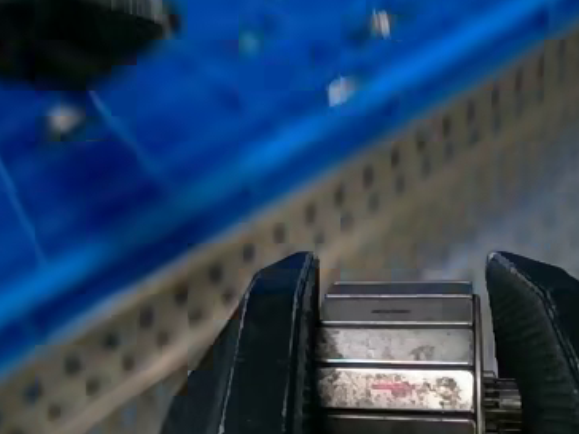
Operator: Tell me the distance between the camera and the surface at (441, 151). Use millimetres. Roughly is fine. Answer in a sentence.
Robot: Seen from the camera, the surface at (441, 151) lies at a depth of 276 mm.
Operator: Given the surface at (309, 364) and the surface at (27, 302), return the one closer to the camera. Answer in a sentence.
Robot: In the depth comparison of the surface at (309, 364) and the surface at (27, 302), the closer one is the surface at (309, 364).
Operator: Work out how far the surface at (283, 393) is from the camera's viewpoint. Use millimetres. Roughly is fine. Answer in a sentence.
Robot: The surface at (283, 393) is at a depth of 66 mm.
